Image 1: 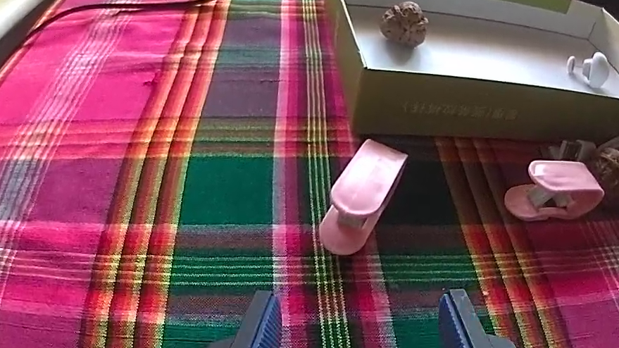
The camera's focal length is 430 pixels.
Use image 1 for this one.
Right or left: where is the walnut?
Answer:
Right.
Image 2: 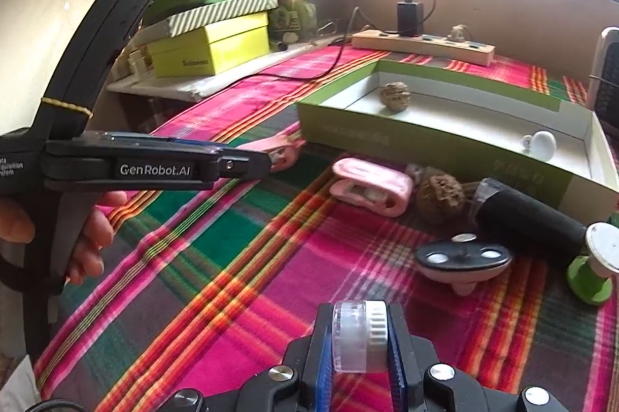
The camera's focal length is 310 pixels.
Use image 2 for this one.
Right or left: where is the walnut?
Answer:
Right.
